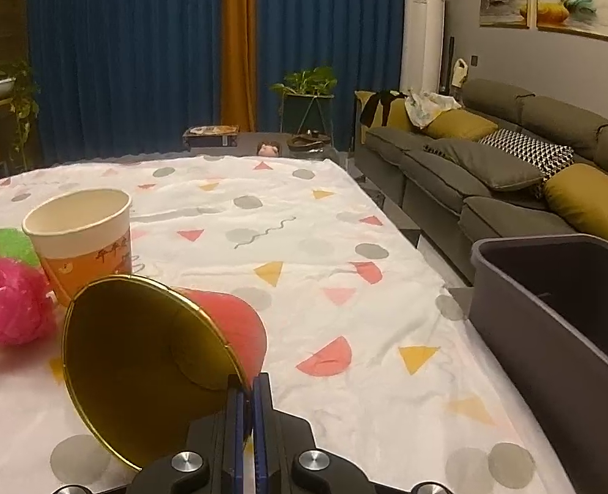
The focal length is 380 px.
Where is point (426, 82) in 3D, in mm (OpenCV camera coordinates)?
(1087, -1430, 2934)

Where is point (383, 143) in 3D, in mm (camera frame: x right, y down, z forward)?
(516, -661, 2313)

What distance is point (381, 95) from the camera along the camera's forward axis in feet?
8.659

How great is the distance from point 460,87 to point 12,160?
3.366m

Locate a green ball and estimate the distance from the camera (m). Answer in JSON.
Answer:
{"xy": [11, 242], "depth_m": 0.254}

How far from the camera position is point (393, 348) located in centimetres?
23.6

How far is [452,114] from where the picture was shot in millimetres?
2329

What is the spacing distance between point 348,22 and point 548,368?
3436mm

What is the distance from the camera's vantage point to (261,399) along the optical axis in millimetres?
103

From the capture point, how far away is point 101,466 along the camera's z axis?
0.448 feet

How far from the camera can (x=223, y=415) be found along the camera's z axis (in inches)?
3.74

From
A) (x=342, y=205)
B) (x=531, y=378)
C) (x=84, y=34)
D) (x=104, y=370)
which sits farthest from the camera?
(x=84, y=34)

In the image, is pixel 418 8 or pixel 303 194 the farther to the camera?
pixel 418 8

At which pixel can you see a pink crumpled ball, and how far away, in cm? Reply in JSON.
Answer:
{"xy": [14, 303], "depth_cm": 17.4}

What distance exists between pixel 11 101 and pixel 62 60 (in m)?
1.139

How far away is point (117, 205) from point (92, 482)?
170 mm

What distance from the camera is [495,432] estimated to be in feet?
0.584

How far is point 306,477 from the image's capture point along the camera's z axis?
0.229 feet

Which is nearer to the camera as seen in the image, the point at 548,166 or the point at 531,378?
the point at 531,378
